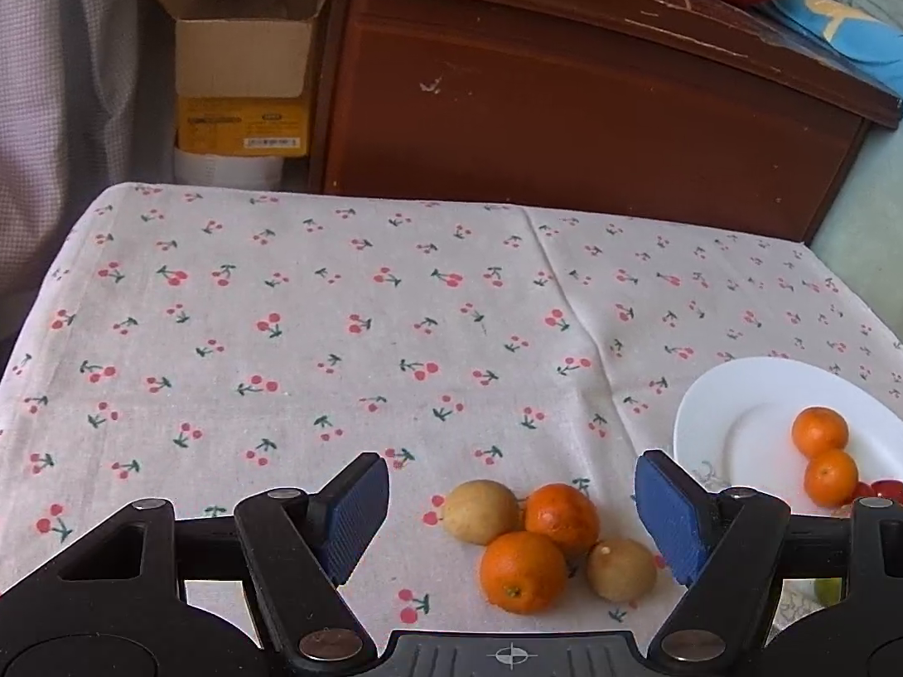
Moving the cardboard box at pixel (248, 24) toward the tan round fruit at pixel (482, 510): is that a move to the left or to the right in this view?

Right.

Imagine someone sliding the orange at pixel (523, 570) over to the cardboard box at pixel (248, 24). Right or left, in the image?

Left.

Okay, so there's the cardboard box at pixel (248, 24). Is the orange at pixel (523, 570) farther from the camera than that, or closer?

Closer.

Which direction on screen, down or up, brings the orange at pixel (523, 570) to the cardboard box at pixel (248, 24)?

Up.

If the cardboard box at pixel (248, 24) is the reference, is the tan round fruit at pixel (482, 510) farther from the camera or closer?

Closer.

